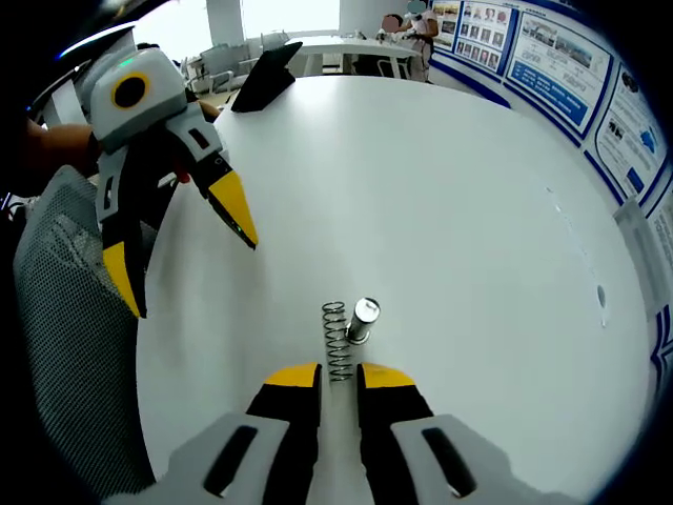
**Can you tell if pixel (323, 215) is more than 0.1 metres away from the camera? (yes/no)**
yes

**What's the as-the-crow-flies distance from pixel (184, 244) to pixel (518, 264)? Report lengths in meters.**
about 0.329 metres

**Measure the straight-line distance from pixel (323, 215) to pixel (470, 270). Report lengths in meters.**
about 0.137 metres

